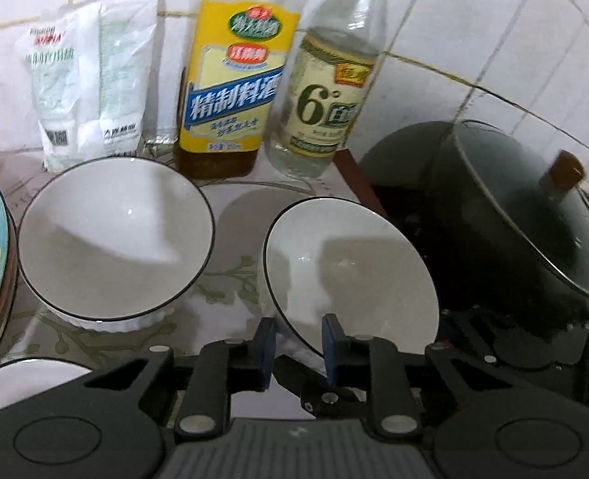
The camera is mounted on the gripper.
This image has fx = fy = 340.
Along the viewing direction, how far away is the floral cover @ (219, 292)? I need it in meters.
0.235
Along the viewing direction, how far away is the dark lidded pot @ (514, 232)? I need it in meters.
0.231
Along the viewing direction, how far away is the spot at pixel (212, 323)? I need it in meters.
0.219
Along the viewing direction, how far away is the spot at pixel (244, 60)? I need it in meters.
0.220
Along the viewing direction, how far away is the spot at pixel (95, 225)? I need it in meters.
0.207
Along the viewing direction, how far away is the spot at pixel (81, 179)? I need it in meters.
0.191
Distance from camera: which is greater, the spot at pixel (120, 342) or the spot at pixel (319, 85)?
spot at pixel (319, 85)
